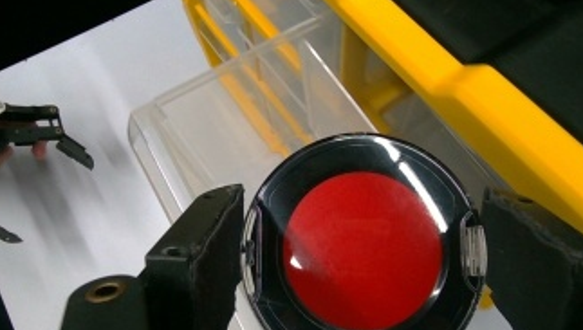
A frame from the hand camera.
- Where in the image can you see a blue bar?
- blue bar not visible
